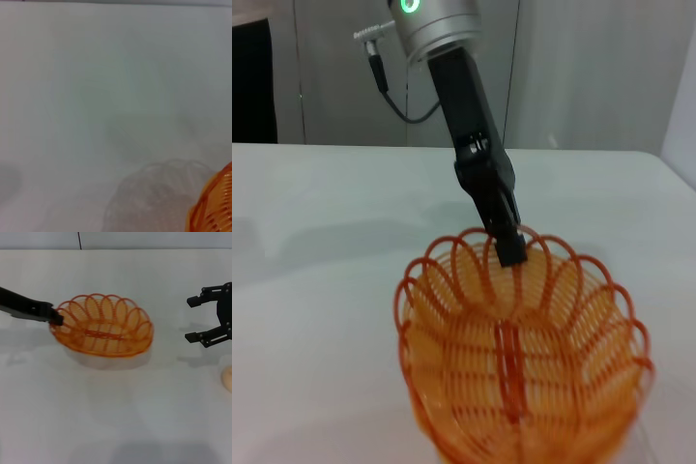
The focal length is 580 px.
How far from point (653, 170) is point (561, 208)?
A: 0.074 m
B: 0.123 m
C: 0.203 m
C
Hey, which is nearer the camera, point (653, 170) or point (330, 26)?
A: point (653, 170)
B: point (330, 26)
A
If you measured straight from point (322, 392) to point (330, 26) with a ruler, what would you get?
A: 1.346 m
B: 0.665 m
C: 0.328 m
A
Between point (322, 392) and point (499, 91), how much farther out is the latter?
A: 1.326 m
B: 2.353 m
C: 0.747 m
A
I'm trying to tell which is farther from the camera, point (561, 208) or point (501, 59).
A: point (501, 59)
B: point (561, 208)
A
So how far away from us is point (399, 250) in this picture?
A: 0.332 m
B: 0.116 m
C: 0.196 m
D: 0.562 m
D
